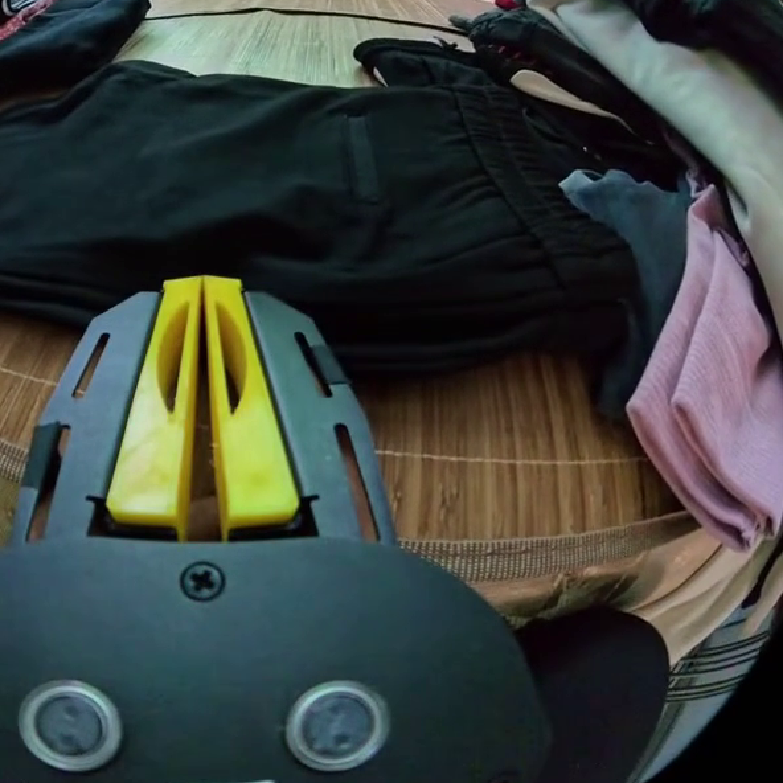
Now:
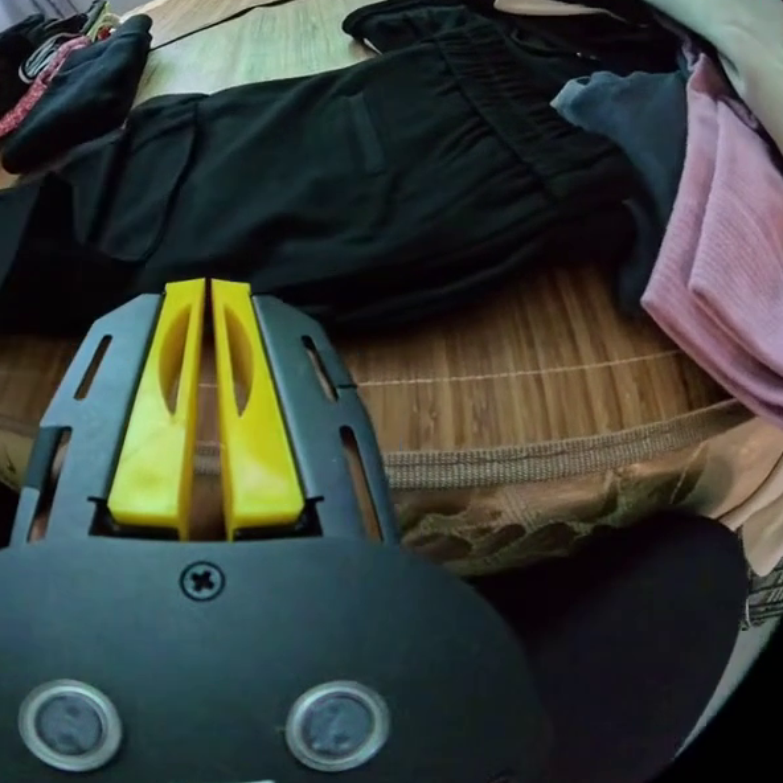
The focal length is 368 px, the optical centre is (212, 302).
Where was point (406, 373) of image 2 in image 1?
[374, 439]
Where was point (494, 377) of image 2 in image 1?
[468, 461]
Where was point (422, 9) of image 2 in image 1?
[440, 60]
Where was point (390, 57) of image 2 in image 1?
[401, 91]
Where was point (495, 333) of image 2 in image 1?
[475, 411]
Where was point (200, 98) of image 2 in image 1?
[185, 76]
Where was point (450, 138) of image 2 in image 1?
[454, 188]
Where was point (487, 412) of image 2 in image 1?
[456, 499]
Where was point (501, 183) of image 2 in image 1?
[511, 249]
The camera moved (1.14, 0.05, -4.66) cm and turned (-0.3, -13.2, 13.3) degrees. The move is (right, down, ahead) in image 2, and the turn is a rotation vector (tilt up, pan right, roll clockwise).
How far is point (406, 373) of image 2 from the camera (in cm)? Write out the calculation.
In image 1: (374, 439)
Lens distortion: too large to triangulate
Depth by eye ≈ 16.2 cm
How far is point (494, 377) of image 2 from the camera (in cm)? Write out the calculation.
In image 1: (468, 461)
Lens distortion: too large to triangulate
Depth by eye ≈ 14.0 cm
